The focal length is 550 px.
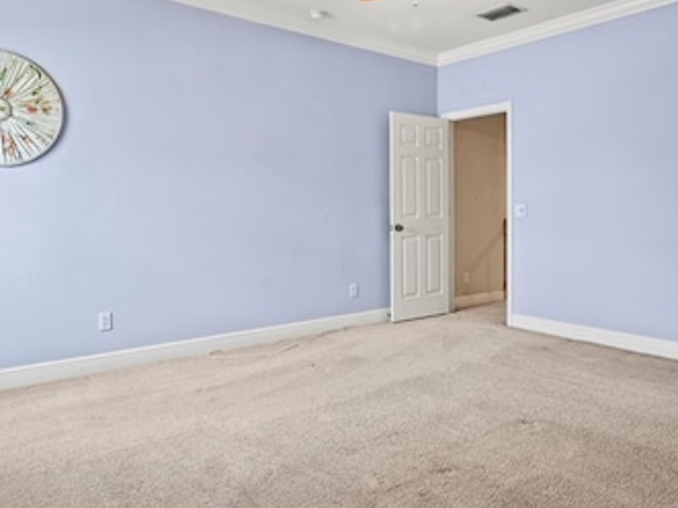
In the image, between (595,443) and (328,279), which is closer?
(595,443)

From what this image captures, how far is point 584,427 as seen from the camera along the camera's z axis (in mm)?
2834

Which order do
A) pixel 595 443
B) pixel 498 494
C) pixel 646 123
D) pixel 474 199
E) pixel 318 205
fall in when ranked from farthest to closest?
pixel 474 199, pixel 318 205, pixel 646 123, pixel 595 443, pixel 498 494

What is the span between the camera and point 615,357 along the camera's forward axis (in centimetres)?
409

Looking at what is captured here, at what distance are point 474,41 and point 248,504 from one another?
4.63m

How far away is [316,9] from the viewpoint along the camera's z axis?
440 cm

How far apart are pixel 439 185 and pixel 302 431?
11.5 feet

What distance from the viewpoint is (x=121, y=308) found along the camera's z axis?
13.2 feet

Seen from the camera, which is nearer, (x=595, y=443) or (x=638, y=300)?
(x=595, y=443)

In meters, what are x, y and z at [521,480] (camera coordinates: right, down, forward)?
(0.77, 0.93, 2.32)

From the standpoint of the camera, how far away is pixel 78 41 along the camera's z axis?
3.71m

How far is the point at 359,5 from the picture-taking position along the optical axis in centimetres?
429

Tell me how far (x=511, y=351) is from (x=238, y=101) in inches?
116

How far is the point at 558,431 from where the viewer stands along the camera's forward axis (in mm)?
2795

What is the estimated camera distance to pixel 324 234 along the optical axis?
16.4 feet

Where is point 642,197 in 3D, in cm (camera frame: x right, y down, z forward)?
(240, -45, 417)

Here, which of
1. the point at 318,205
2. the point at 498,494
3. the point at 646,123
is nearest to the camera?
the point at 498,494

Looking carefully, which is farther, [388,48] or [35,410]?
[388,48]

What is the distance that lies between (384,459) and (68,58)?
3.19m

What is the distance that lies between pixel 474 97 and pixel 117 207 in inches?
138

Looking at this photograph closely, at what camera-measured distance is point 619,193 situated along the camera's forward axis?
432 cm

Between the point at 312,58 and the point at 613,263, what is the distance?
3116 mm

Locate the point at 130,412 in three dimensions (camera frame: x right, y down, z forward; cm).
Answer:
(-114, 87, 320)
